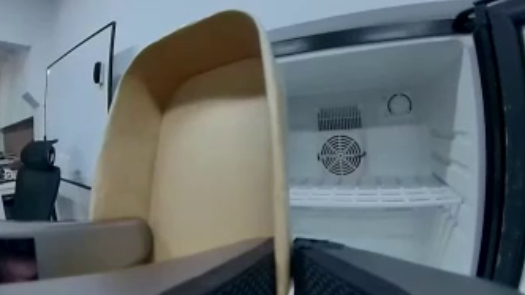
Tell me how wide the small fan grille is. I need it in inches. Roughly is fine.
=> approx. 3 inches
